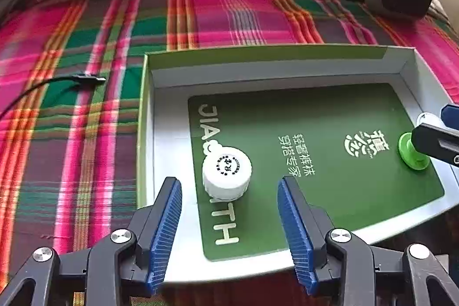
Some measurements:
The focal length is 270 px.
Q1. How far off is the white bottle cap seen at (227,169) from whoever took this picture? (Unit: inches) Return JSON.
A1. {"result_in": 5.7}

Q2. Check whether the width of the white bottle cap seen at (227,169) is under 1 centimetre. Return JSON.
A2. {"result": false}

